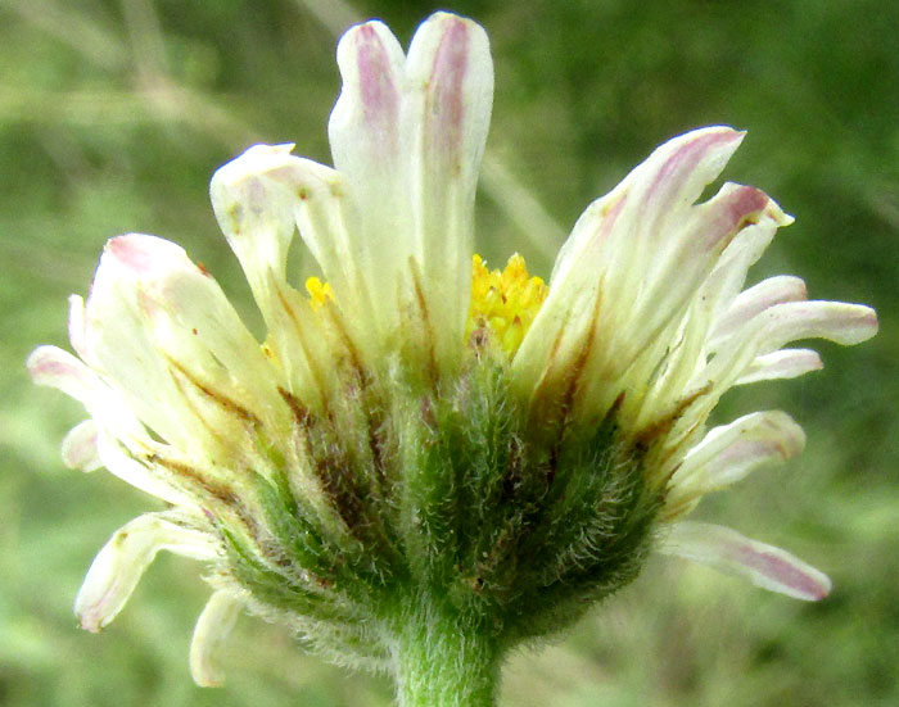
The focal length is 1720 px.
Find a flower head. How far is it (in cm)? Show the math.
Location: (433, 379)
Edges: (67, 436), (870, 321)
Span in pixels = √((870 - 67)² + (436 - 321)²) = 811 px
True span ≈ 2.1 cm
Distance = focal length × true span / span in pixels = 1720 × 2.1 / 811 = 4.5 cm
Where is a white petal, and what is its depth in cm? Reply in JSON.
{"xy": [414, 172], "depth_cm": 4.5}
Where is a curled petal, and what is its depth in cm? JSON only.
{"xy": [638, 268], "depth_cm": 4.4}
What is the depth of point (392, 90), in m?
0.044
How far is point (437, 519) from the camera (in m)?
0.044
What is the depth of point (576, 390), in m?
0.044
